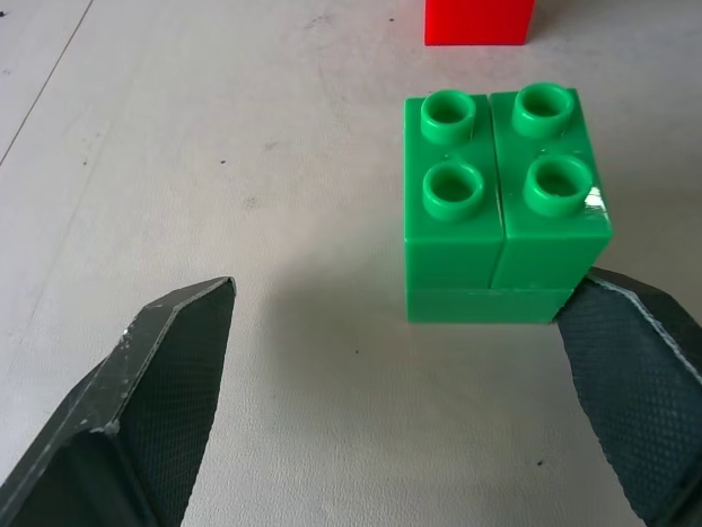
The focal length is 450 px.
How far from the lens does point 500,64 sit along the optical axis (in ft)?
0.419

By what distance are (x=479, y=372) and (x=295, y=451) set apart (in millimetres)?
41

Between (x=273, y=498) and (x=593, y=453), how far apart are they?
60 millimetres

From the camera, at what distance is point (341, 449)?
89 mm

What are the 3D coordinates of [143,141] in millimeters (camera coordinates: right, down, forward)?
(-64, -38, 136)

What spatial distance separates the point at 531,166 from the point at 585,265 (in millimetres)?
19

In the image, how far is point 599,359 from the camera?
0.078m

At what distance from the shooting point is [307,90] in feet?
0.447

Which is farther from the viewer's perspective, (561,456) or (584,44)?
(584,44)

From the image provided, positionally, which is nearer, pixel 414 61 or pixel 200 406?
pixel 200 406

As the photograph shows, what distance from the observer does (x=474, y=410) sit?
88mm

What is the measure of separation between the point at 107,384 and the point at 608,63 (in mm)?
141

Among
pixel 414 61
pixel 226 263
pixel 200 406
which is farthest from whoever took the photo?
pixel 414 61

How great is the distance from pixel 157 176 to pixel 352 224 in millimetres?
62

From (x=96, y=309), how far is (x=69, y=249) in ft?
0.075

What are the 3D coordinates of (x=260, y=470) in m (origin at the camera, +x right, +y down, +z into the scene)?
(-0.018, 0.041, 0.088)

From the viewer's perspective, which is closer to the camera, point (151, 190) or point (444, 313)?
point (444, 313)

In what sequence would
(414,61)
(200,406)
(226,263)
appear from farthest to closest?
(414,61), (226,263), (200,406)

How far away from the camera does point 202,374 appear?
0.082 m

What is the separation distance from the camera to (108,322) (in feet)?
0.352

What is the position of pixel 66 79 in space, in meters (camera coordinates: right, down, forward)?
(-0.100, -0.065, 0.155)

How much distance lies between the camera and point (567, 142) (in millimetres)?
75

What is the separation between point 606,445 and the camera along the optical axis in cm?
7.5
